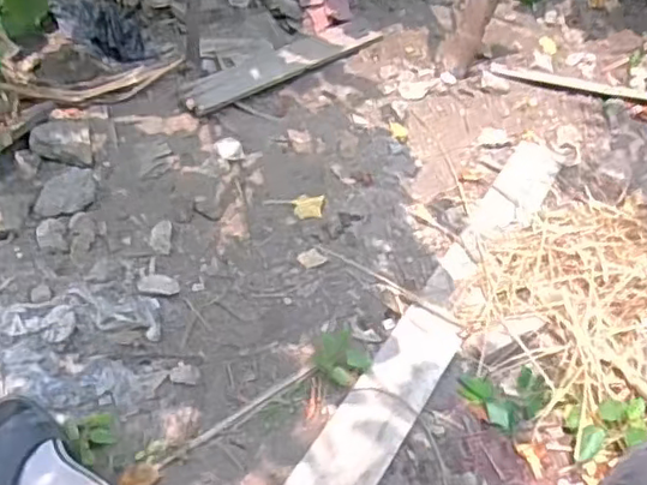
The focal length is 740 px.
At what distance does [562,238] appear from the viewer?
1.420 m

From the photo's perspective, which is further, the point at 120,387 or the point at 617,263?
the point at 617,263

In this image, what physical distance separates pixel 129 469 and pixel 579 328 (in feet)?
2.488

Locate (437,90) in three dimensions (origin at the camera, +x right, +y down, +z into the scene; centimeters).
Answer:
(26.9, -35.9, 174.4)

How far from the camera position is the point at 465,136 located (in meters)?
1.669

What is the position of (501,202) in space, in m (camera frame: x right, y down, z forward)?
(0.367, -0.083, 1.527)

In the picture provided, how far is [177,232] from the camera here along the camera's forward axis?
53.89 inches

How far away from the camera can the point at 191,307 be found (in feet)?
4.124

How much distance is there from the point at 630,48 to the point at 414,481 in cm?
139.9

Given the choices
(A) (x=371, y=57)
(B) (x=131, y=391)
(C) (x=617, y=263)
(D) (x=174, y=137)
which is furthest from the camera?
(A) (x=371, y=57)

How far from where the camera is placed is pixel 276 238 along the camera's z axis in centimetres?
139.9

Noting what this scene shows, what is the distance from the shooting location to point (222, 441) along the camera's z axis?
107.7 cm

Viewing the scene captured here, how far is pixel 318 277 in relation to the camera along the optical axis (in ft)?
4.381

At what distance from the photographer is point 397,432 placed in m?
1.107

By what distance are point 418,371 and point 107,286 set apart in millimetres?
546

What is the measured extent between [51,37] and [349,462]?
1.137 m

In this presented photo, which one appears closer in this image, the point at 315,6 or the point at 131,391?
the point at 131,391

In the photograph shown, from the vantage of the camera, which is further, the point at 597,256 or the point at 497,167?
the point at 497,167

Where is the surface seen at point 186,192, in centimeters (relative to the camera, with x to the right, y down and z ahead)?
(-26.5, -9.6, 142.3)

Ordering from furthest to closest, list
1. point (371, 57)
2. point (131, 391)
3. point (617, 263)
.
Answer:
point (371, 57) > point (617, 263) > point (131, 391)

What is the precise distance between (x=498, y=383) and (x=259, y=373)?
385 millimetres

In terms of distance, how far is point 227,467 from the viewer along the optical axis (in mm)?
1046

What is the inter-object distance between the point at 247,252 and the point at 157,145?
308 millimetres
